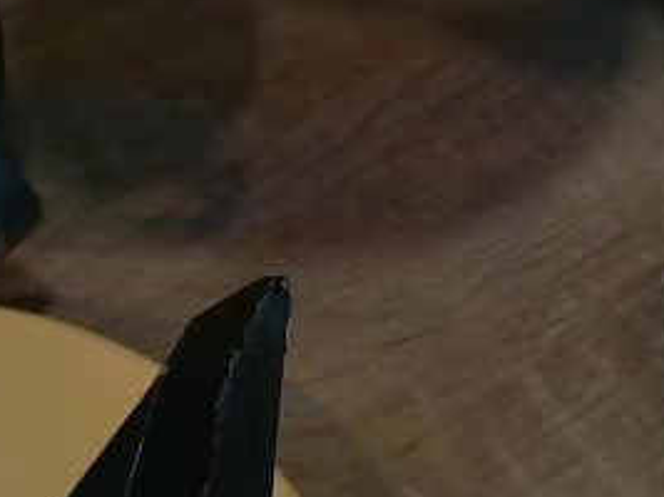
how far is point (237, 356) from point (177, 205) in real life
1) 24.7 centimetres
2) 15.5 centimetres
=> 2
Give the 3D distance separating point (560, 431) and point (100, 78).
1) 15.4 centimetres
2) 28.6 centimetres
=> 1
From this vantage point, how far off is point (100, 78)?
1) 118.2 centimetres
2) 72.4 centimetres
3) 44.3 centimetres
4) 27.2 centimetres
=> 4
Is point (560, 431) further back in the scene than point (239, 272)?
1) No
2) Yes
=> 1
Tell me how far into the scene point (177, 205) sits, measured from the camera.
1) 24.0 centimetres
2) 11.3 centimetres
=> 1
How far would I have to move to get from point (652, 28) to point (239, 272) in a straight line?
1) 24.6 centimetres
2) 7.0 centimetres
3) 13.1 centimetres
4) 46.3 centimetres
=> 3
